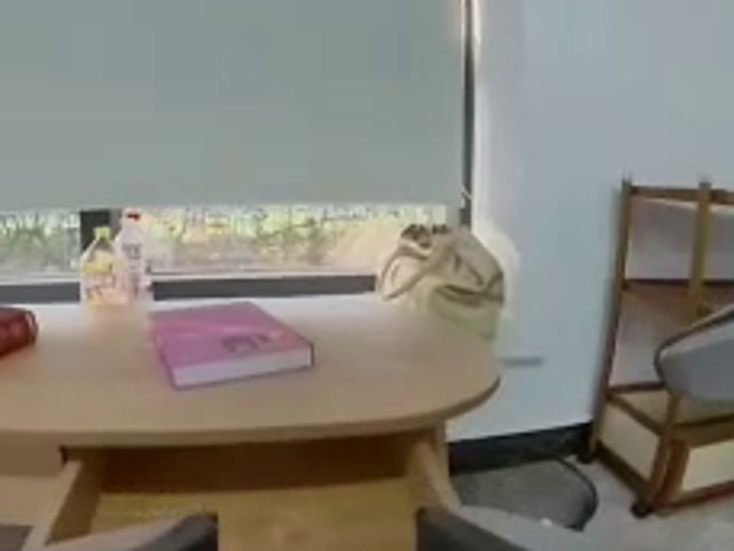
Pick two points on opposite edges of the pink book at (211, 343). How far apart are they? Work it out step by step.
Physical span ~ 17.3 cm
Endpoints: (153, 351), (300, 333)
Apparent span = sqrt((300 - 153)**2 + (351 - 333)**2) = 148 px
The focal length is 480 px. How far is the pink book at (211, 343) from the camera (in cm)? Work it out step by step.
Depth = focal length * physical span / apparent span = 480 * 17.3 / 148 = 56.1 cm
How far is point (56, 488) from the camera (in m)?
0.407
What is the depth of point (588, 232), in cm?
103.7
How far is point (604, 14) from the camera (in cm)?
92.6
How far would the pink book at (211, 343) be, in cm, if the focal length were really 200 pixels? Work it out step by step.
Depth = focal length * physical span / apparent span = 200 * 17.3 / 148 = 23.4 cm
